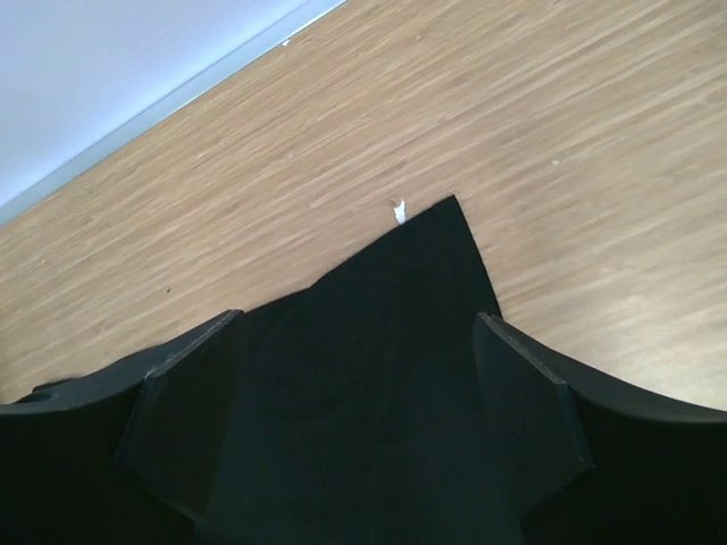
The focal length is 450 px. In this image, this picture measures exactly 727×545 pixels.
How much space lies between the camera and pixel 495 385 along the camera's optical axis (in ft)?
0.431

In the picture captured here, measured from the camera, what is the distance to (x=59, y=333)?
0.440 m

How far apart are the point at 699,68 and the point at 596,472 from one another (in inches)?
13.05

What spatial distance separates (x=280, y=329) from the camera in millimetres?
364

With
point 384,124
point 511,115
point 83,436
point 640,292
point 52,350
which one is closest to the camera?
point 83,436

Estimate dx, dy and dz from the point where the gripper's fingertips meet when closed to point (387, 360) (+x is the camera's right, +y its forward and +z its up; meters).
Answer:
(0.020, 0.184, -0.048)

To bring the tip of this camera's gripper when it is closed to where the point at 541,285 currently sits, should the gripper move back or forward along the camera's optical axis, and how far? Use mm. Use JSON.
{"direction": "forward", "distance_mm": 156}

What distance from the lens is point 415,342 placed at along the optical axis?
1.080 ft

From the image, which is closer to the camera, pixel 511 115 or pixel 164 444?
pixel 164 444

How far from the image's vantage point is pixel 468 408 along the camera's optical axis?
1.023ft

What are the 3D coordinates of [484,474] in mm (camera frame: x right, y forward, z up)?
(82, 303, -139)

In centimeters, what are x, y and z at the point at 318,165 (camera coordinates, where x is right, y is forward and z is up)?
(-3.9, 37.3, 9.0)

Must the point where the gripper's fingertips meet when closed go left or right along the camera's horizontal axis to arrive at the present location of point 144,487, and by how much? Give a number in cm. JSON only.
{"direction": "left", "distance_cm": 4.0}

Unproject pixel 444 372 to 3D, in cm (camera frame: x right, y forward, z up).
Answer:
(5.7, 32.0, -7.3)

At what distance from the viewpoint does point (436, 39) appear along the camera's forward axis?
35.9 centimetres

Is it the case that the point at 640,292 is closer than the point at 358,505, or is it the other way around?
the point at 640,292

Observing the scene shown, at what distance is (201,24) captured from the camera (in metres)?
0.389

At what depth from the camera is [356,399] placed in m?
0.337

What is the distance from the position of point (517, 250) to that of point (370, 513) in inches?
8.60

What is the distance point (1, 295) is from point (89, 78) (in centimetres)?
25.7

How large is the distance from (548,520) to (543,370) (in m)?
0.032

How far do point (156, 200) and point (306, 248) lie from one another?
16.8 cm

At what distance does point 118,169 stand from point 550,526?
0.478 meters

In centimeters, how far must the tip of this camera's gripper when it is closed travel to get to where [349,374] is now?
20.2

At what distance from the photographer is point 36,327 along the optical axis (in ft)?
1.480

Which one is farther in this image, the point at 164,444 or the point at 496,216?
the point at 496,216

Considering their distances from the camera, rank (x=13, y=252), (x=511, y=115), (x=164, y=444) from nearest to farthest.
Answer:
(x=164, y=444) → (x=511, y=115) → (x=13, y=252)
